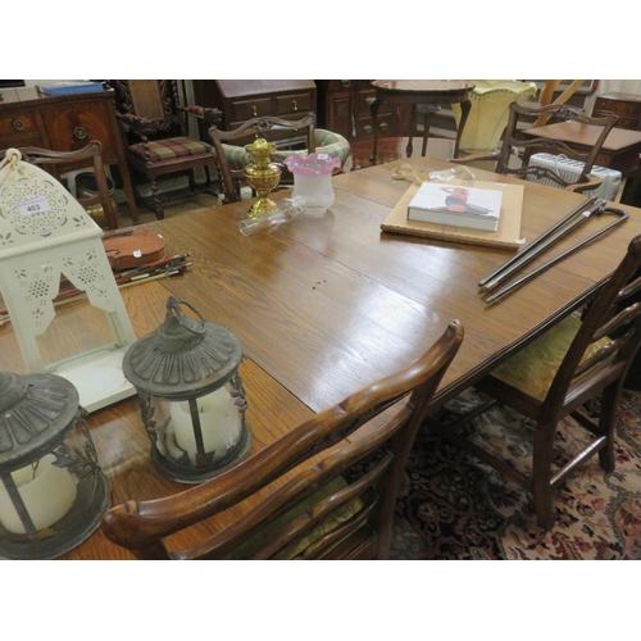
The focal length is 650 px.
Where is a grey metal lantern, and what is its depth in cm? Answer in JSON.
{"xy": [190, 395], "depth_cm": 85.0}
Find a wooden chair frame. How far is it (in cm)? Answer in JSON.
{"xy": [307, 480], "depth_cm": 77.8}
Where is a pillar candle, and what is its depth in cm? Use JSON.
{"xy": [210, 424], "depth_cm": 92.4}
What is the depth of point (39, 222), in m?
0.95
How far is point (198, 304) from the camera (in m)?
1.27
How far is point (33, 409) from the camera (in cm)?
80.7
